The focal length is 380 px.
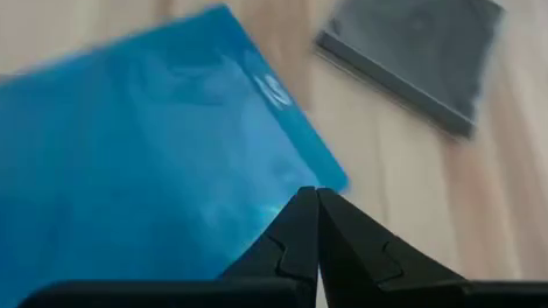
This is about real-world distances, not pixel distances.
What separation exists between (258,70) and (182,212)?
3.63 inches

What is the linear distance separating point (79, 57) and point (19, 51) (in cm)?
3.0

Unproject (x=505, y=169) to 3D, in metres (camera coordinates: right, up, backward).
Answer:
(0.158, -0.011, -0.256)

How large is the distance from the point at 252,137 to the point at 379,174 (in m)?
0.081

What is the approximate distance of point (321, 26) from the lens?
10.09 inches

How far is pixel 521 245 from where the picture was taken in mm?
237

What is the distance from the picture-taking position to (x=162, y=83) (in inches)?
8.03

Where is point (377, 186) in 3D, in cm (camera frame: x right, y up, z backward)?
(6.1, -1.9, -22.5)

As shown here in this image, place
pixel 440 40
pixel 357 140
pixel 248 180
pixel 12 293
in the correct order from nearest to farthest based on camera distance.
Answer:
pixel 12 293, pixel 248 180, pixel 357 140, pixel 440 40

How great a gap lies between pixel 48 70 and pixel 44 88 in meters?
0.011

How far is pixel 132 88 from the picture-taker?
0.199 m

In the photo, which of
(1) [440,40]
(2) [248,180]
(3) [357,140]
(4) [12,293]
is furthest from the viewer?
(1) [440,40]

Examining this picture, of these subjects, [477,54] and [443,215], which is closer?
[443,215]

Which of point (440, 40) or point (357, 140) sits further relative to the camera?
point (440, 40)

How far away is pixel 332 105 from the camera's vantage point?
237 millimetres

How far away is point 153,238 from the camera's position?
176 millimetres

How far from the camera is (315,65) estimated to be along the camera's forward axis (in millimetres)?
243

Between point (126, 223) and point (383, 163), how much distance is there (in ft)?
0.484

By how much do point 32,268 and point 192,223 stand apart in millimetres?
67

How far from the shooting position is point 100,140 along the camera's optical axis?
7.27 inches

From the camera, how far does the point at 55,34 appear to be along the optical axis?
0.205 m

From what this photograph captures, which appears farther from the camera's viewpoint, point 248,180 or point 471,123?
point 471,123

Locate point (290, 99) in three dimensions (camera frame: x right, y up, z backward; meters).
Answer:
(0.010, 0.032, -0.220)
